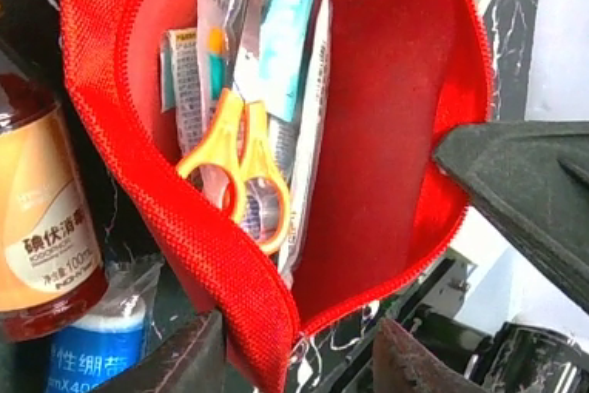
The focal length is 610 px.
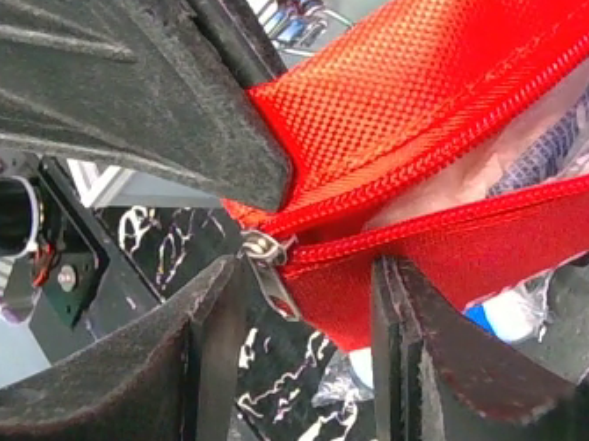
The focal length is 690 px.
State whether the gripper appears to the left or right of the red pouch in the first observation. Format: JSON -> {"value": "left"}
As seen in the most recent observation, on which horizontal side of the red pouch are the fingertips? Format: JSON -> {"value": "left"}
